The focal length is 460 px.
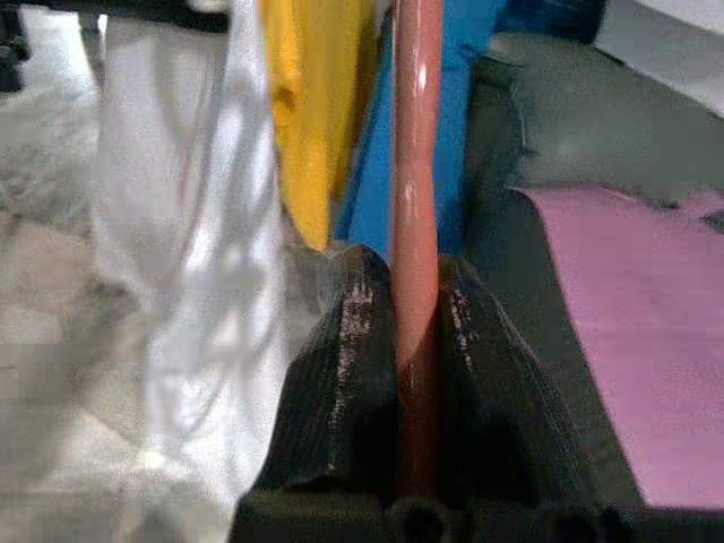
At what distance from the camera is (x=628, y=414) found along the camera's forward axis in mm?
502

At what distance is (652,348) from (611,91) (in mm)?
454

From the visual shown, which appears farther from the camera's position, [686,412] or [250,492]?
[686,412]

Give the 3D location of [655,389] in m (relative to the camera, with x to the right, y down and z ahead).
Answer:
(0.334, 0.141, 0.525)

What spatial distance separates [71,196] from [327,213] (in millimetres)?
678

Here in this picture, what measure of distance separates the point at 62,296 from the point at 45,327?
0.228ft

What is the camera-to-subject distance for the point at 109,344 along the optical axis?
86.4 centimetres

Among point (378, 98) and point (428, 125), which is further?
point (378, 98)

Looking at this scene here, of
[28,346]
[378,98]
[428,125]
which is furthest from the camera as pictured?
[28,346]

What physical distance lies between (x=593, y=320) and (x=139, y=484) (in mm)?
709

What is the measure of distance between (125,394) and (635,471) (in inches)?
30.74

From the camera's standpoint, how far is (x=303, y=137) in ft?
2.310

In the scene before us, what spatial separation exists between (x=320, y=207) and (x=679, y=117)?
0.637m

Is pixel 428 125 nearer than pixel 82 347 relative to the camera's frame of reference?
Yes

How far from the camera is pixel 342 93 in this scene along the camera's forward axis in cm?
69.9

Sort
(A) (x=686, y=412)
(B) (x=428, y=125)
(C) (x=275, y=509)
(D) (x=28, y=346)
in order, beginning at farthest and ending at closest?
(D) (x=28, y=346) → (A) (x=686, y=412) → (B) (x=428, y=125) → (C) (x=275, y=509)

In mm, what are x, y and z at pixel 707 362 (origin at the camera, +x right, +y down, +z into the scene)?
(425, 118, 567)

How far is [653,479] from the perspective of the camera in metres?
0.462

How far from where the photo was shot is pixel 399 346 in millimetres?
72

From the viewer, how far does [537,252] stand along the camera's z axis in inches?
25.72

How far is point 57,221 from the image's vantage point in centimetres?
102.4

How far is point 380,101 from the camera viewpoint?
2.092ft

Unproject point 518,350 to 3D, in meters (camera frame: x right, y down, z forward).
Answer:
(0.022, 0.012, 0.065)
